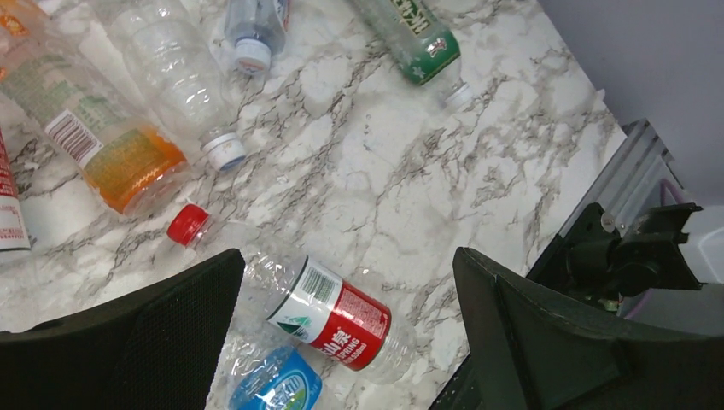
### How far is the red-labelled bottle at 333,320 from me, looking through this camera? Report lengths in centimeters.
29.3 cm.

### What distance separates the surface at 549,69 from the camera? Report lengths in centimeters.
54.8 cm.

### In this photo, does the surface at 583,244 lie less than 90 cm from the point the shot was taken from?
Yes.

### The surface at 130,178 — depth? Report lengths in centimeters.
25.3 cm.

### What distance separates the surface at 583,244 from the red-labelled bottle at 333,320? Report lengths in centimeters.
35.8 cm.

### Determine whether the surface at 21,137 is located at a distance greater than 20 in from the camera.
No.

